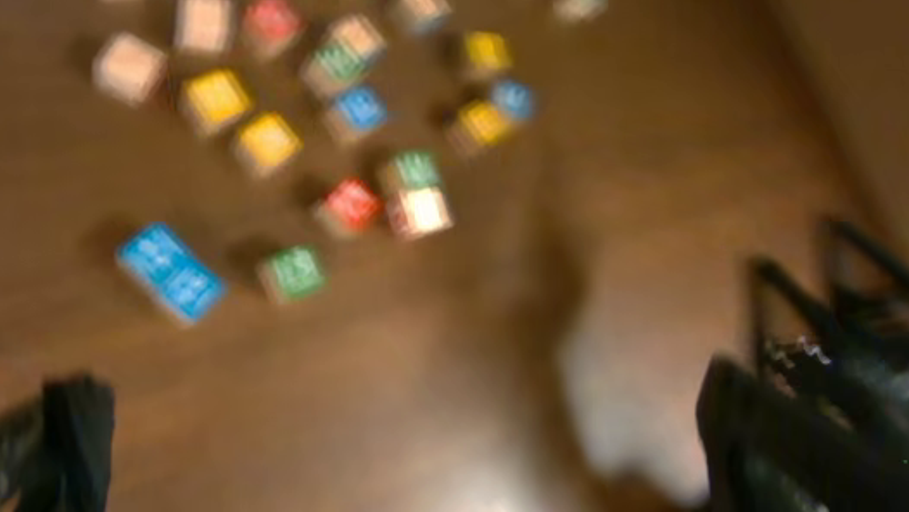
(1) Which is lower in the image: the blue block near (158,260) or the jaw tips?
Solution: the jaw tips
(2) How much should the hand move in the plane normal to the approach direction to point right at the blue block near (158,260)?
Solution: 14.5 cm left, 11.7 cm down
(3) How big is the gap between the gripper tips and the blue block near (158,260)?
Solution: 29.8 cm
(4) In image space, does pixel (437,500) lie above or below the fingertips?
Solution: below
